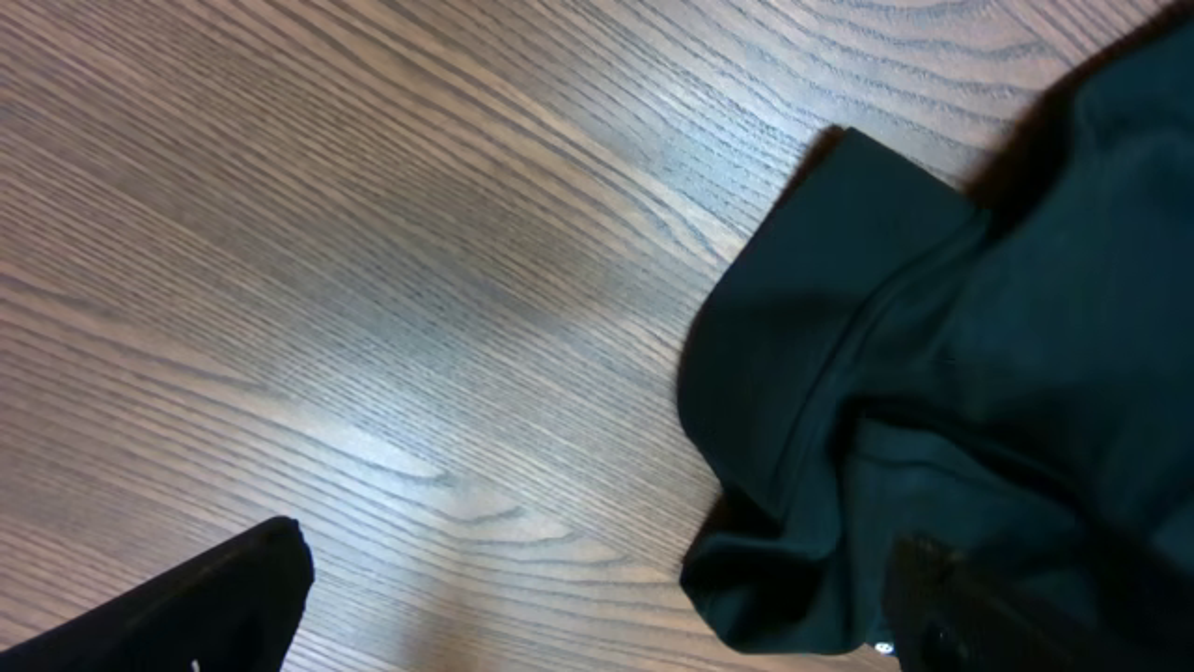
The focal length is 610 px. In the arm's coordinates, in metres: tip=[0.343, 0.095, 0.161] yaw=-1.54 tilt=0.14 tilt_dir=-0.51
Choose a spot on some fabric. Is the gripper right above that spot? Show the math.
Fabric: pixel (935, 389)
Going straight down, the gripper lands at: (569, 285)
Offset right in the image ≈ 0.172 m
Offset up in the image ≈ -0.051 m
Image right, in the arm's axes = (cos(yaw), sin(yaw)) = (cos(-1.54), sin(-1.54)) = (0.031, -1.000)
Image up, in the arm's axes = (-sin(yaw), cos(yaw)) = (1.000, 0.031)
Move = offset right * image right + offset up * image up = 0.172 * (0.031, -1.000) + (-0.051) * (1.000, 0.031) = (-0.046, -0.174) m
Goal = tip + move = (0.343, 0.095) + (-0.046, -0.174) = (0.297, -0.079) m
Distance to move = sqrt((-0.046)^2 + (-0.174)^2) = 0.180 m
Lined up (within 0.02 m)? 0.180 >= 0.02, so no
